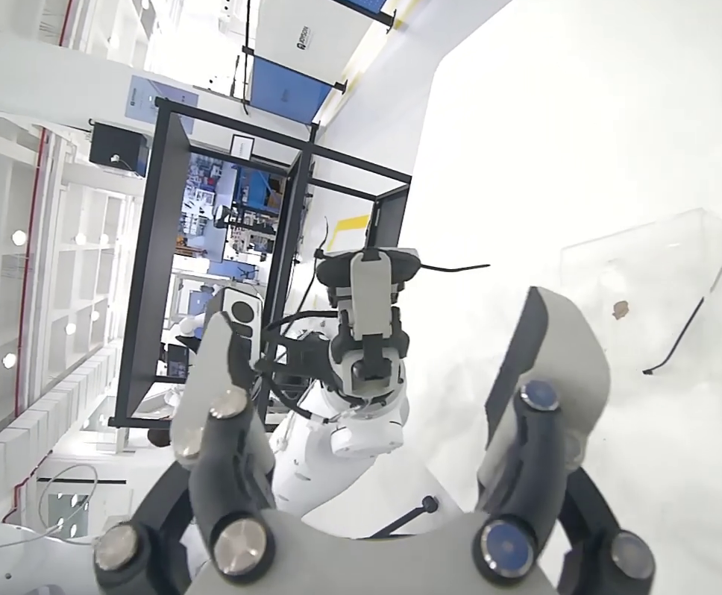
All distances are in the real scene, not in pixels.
Distance between point (142, 541) and point (60, 176) please

Around 5294mm.

Could you tell me how far apart point (324, 4) and point (663, 305) really are?

Around 3077mm.

Looking at this photo, would you say point (651, 224) is nearer to the camera than point (322, 553)?

No.

Q: distance between point (322, 553) and point (112, 42)?

Around 5510mm.

